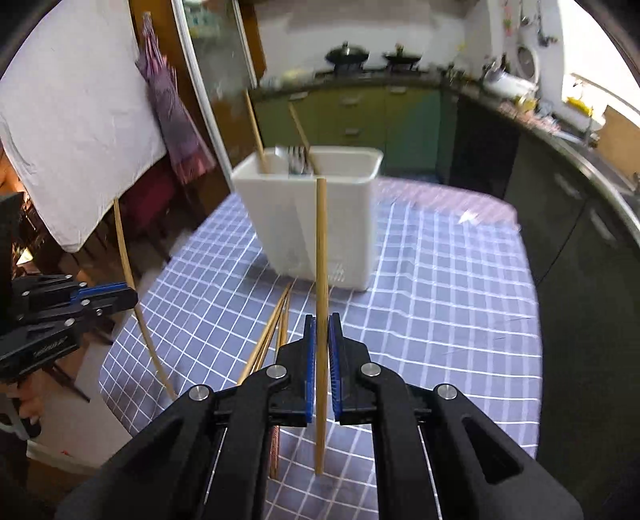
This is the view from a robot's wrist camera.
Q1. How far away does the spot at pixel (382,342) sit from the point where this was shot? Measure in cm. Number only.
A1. 25.6

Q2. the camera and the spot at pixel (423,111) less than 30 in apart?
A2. No

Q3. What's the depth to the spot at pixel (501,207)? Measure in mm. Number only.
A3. 375

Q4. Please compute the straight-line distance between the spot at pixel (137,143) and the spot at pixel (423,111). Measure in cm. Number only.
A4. 170.9

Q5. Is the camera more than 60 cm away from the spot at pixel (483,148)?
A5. Yes

